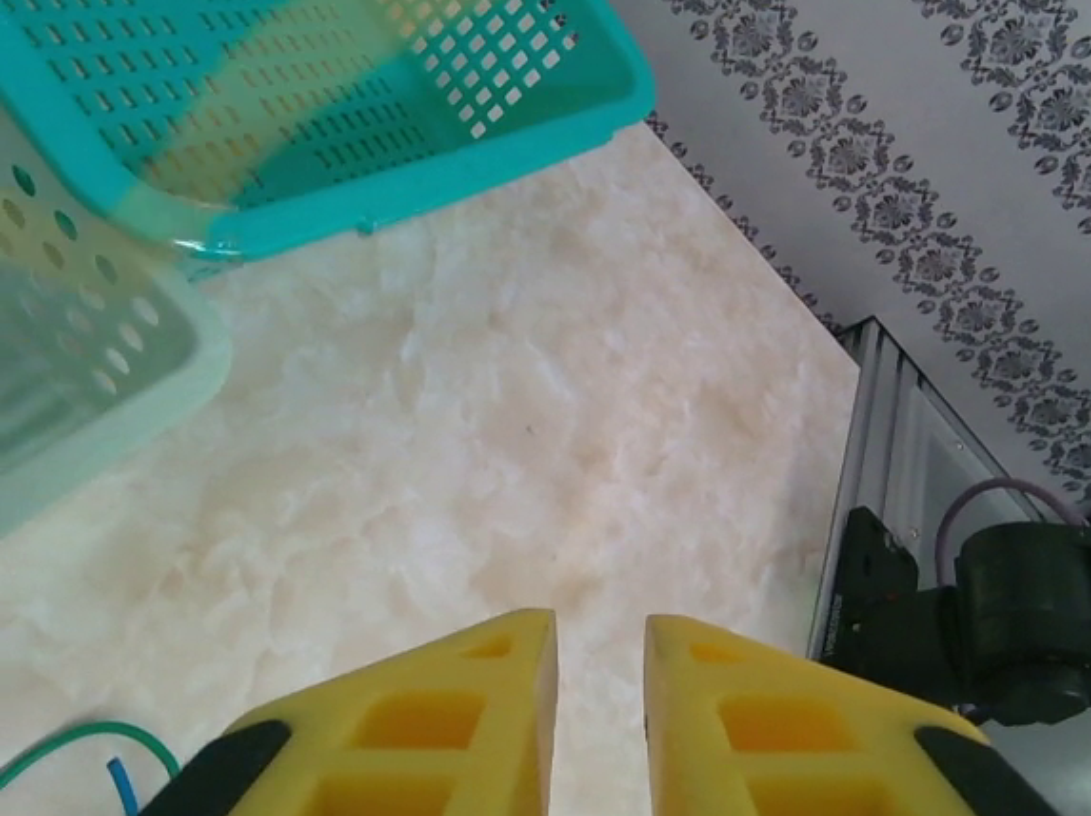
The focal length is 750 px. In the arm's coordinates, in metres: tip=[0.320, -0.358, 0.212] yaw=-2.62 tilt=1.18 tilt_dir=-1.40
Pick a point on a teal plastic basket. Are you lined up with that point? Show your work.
Teal plastic basket: at (248, 84)
Spot straight below the gripper: (177, 774)
Offset right in the image ≈ -0.055 m (as if seen from straight overhead; perspective puts the point's pixel right of the landing spot)
Offset up in the image ≈ 0.266 m
Image right, in the arm's axes = (cos(yaw), sin(yaw)) = (cos(-2.62), sin(-2.62)) = (-0.867, -0.498)
Image up, in the arm's axes = (-sin(yaw), cos(yaw)) = (0.498, -0.867)
Move = offset right * image right + offset up * image up = -0.055 * (-0.867, -0.498) + 0.266 * (0.498, -0.867) = (0.180, -0.203) m
Target = tip + move = (0.320, -0.358) + (0.180, -0.203) = (0.500, -0.561) m
Length of the move = sqrt(0.180^2 + (-0.203)^2) = 0.271 m
Lined up (within 0.02 m)? 0.271 >= 0.02, so no
